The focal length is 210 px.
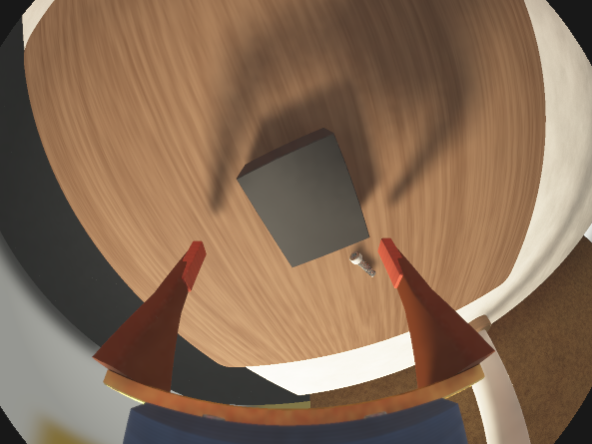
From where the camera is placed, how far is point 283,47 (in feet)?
0.243

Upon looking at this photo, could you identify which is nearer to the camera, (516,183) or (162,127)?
(162,127)

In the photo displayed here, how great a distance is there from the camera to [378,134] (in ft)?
0.320

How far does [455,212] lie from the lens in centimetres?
12.4

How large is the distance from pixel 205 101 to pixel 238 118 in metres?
0.019

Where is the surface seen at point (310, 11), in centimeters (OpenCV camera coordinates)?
(0.8, -9.8, 6.4)

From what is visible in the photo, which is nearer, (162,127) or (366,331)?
(162,127)

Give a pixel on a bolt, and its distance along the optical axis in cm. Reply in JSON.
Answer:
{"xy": [357, 259], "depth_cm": 12.9}

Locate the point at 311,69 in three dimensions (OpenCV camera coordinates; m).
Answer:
(0.008, -0.070, 0.080)

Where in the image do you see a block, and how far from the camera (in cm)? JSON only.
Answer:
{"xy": [305, 198], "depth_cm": 8.9}

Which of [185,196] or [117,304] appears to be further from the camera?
[117,304]

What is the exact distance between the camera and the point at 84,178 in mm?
94

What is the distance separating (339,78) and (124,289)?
6.627ft

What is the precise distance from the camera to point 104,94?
0.232 ft

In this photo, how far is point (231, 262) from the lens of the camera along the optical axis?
135 millimetres

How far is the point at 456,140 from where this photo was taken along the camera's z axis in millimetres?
98

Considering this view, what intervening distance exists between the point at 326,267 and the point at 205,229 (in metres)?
0.083

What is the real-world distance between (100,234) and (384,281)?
23.2cm

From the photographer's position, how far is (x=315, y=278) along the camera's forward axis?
146mm
